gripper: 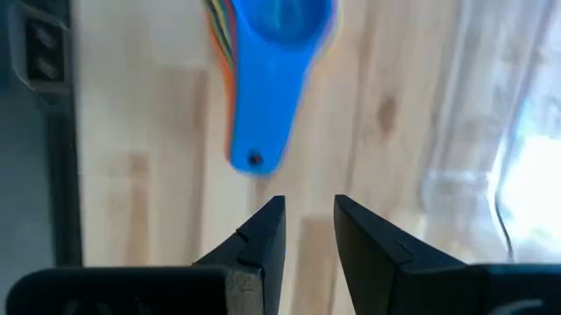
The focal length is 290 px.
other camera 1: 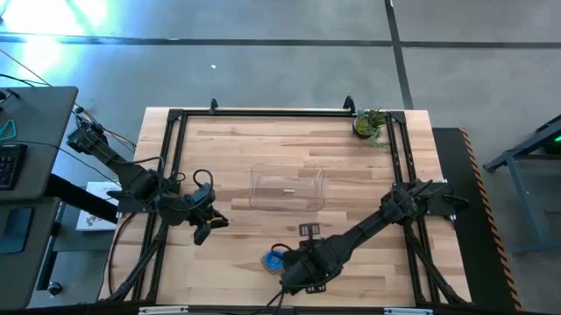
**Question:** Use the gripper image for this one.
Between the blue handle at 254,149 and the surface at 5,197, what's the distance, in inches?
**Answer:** 8.0 in

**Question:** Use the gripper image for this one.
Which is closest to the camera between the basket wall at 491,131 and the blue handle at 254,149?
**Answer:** the blue handle

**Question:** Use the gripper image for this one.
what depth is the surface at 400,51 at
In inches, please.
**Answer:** 9.7 in

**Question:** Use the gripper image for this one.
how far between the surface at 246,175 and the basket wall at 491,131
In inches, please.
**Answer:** 9.5 in

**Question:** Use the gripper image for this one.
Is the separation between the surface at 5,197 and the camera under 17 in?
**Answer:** yes

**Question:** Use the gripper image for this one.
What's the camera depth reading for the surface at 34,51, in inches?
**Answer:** 6.5 in

